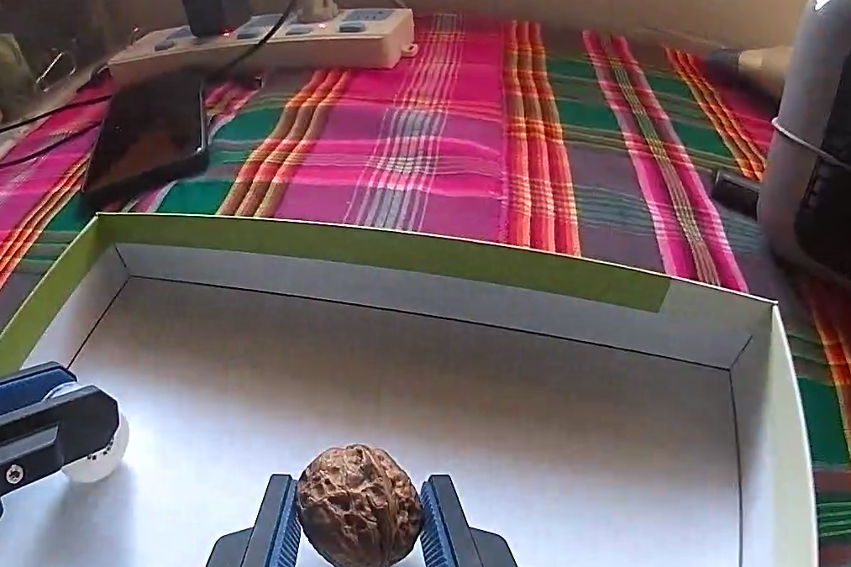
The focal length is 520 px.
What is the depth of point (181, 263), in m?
0.182
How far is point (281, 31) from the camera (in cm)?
31.2
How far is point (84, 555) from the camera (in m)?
0.129
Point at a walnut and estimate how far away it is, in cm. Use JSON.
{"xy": [359, 511], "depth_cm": 10.7}
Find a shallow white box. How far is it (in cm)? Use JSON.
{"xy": [611, 417], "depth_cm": 13.6}
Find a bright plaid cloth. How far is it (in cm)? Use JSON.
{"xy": [514, 133], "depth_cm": 23.6}
